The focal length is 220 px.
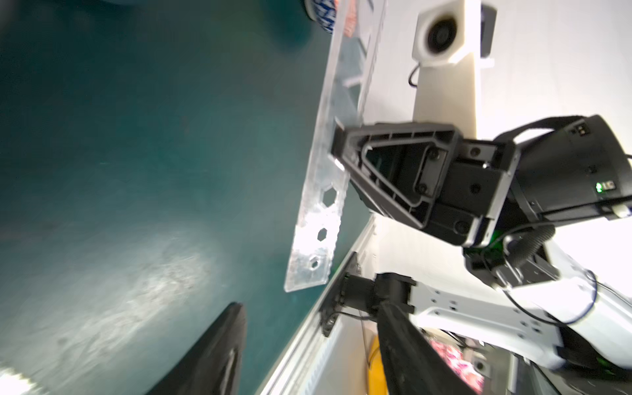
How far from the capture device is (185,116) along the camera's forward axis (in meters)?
0.19

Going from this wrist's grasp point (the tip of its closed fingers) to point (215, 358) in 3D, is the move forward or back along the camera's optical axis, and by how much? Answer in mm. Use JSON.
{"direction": "back", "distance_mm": 25}

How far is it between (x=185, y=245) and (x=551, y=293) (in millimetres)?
364

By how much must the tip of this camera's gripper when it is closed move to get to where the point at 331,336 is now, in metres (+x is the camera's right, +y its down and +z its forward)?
(0.039, 0.231, 0.366)

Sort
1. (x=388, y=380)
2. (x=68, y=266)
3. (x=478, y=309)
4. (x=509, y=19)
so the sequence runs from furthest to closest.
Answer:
1. (x=509, y=19)
2. (x=478, y=309)
3. (x=68, y=266)
4. (x=388, y=380)

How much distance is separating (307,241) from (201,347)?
0.08 meters

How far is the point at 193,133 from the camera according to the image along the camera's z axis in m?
0.19

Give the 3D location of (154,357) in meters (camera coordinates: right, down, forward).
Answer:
(-0.122, 0.120, 0.170)

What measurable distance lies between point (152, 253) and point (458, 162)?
22.9 centimetres

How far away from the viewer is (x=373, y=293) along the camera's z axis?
462mm

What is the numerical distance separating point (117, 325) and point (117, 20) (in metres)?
0.19

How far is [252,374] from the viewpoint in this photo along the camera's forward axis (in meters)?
0.27

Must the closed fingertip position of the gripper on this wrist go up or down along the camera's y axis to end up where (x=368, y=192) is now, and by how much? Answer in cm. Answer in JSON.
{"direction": "up", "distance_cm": 5.0}

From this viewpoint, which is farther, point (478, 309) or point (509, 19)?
point (509, 19)

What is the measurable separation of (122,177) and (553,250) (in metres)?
0.39

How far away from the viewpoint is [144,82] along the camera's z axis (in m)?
0.16

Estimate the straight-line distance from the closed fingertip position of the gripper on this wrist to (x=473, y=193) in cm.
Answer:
12.2

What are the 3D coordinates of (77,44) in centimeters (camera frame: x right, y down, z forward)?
(-13.9, -8.2, 13.0)

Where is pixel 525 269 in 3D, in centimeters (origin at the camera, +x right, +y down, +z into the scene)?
(20.7, 7.0, 21.4)

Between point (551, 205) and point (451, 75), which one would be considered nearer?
point (451, 75)

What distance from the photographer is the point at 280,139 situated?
0.30 m

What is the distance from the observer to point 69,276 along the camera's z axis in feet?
0.42

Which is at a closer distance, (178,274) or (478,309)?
(178,274)

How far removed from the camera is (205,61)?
0.20 meters

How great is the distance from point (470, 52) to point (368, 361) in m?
0.82

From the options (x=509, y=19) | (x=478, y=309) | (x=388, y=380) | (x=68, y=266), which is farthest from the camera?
(x=509, y=19)

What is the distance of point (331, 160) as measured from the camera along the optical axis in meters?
0.13
